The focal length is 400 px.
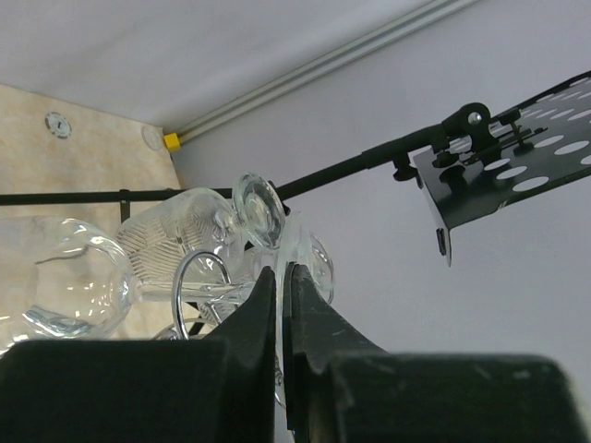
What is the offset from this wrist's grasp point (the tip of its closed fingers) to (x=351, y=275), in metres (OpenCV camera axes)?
(0.110, 0.084, 0.620)

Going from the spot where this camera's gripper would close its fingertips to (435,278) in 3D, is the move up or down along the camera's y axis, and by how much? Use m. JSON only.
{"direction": "down", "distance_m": 0.082}

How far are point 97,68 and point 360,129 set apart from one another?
1.484 feet

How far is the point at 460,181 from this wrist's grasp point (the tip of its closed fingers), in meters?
0.26

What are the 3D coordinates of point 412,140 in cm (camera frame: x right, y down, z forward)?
(12.8, -8.9, 44.0)

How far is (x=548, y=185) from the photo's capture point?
250 mm

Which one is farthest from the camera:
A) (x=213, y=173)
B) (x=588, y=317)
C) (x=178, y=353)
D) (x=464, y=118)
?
(x=213, y=173)

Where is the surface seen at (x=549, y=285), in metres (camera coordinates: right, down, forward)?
(0.419, 0.106, 0.661)

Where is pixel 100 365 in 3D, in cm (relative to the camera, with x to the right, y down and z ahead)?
(-1.6, 1.2, 3.3)

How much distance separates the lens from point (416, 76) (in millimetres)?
722

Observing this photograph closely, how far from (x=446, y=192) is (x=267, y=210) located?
166mm

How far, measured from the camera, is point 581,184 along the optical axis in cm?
64.3

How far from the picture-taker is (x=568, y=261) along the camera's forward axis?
652 mm

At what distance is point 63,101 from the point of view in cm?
59.5

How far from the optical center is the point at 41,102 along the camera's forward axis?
1.822 feet

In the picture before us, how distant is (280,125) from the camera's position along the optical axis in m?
0.81

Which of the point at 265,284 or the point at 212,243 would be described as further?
the point at 212,243

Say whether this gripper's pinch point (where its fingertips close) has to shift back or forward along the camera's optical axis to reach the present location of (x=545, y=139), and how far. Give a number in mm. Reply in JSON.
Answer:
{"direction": "forward", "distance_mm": 195}

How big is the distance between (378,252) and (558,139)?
0.45m

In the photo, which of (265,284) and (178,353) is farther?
(265,284)

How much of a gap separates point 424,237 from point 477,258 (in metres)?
0.10

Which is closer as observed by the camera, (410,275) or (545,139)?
(545,139)

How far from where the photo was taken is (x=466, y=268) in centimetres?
70.2

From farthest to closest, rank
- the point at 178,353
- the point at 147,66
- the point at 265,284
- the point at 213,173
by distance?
the point at 213,173, the point at 147,66, the point at 265,284, the point at 178,353

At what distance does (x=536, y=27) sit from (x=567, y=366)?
1.847ft

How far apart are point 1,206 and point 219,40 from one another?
37.3 cm

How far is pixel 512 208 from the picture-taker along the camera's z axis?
67.6 cm
